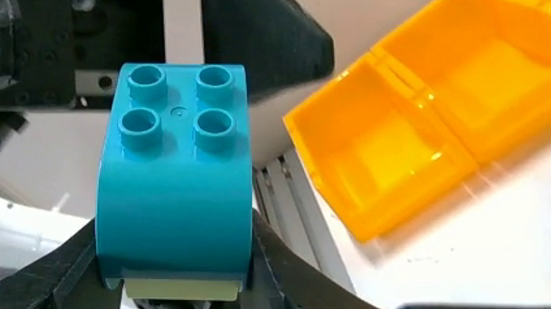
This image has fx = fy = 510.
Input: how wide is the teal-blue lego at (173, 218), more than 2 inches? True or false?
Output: false
